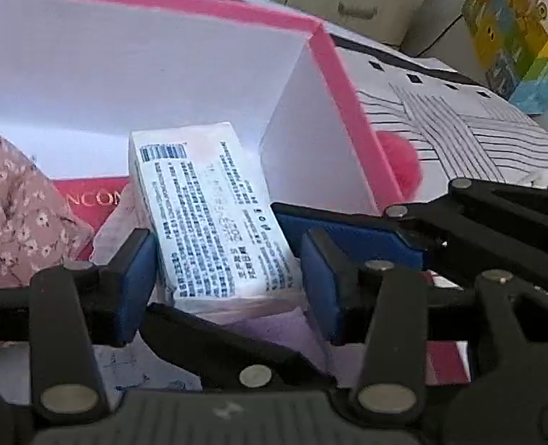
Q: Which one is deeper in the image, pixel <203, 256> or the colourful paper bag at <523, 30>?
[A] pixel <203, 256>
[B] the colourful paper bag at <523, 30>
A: [B]
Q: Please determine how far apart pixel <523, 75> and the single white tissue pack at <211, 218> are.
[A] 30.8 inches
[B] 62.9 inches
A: [A]
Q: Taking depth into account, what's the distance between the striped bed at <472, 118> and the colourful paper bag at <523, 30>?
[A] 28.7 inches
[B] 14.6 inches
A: [B]
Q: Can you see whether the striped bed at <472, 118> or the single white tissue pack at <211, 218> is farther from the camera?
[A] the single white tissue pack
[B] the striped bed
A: [B]
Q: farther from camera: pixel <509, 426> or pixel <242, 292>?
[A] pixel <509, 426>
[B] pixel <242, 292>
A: [B]
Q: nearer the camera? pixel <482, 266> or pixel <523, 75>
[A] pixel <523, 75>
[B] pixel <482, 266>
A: [B]
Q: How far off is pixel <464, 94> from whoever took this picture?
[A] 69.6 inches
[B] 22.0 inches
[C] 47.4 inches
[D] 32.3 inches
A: [B]
